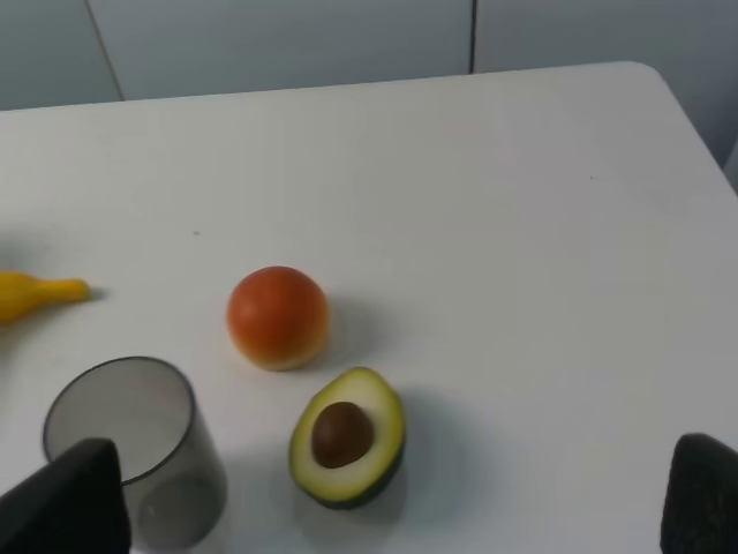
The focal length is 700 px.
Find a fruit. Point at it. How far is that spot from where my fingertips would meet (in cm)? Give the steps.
Where the fingertips would meet: pixel (385, 453), depth ~ 12.0 cm
Fruit: pixel (347, 443), depth ~ 36.5 cm
Ahead = object depth - fingertip depth = 36.5 - 12.0 = 24.5 cm
Right of the fingertips ~ -1.5 cm
Down from the fingertips ~ 5.6 cm
Total distance = sqrt(ahead**2 + right**2 + down**2) = sqrt(24.5**2 + (-1.5)**2 + 5.6**2) = 25.2 cm
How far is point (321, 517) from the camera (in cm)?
38.4
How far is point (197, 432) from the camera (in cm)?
33.0
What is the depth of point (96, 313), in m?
0.49
